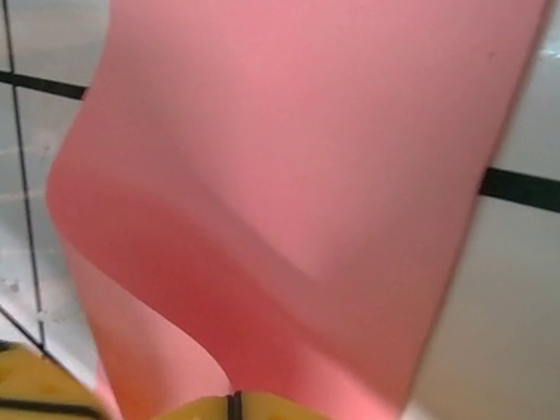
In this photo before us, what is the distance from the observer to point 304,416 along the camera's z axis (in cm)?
8.1

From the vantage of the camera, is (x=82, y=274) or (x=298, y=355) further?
(x=82, y=274)

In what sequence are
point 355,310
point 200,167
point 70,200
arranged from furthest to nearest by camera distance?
point 70,200 → point 200,167 → point 355,310

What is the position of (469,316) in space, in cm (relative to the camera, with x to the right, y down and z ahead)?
(2.7, 1.5, 8.6)

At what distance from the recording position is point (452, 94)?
0.266 feet

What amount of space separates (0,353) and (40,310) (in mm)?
94

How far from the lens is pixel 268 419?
0.266ft

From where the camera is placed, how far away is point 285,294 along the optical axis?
112 mm

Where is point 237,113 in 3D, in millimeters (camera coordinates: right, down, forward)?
(-8, -18, 111)

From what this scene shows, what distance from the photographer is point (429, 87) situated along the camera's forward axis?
83 mm

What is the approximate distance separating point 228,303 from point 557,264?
2.66 inches

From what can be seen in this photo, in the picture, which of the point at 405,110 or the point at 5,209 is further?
the point at 5,209

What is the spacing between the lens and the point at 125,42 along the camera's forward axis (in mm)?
132

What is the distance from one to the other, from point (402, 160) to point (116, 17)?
79 millimetres

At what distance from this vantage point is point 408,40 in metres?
0.084

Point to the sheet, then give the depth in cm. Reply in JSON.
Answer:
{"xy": [343, 116], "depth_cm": 9.4}

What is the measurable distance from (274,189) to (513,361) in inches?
1.89

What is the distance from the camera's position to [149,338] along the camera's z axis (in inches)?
5.99
